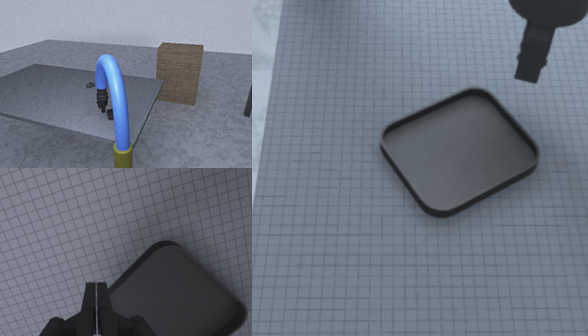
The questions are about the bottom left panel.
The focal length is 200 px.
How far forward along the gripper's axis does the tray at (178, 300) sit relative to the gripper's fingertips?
For the fingertips to be even with the tray at (178, 300), the arm must advance 3.7cm.
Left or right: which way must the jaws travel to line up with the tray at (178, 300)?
From the hand's current position, the tray at (178, 300) is to the right.
